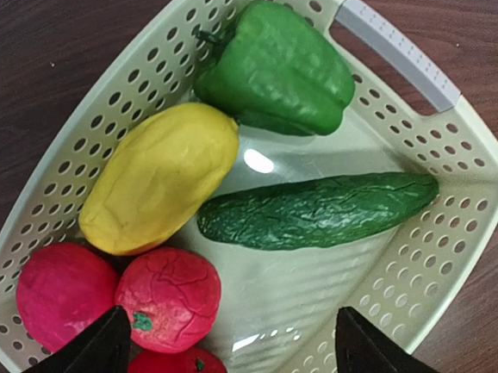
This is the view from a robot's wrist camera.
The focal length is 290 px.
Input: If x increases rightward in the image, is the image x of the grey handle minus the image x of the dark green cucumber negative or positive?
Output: positive
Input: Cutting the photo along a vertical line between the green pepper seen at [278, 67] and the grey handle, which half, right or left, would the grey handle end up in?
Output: right
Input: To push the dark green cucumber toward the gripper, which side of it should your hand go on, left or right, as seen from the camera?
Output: right
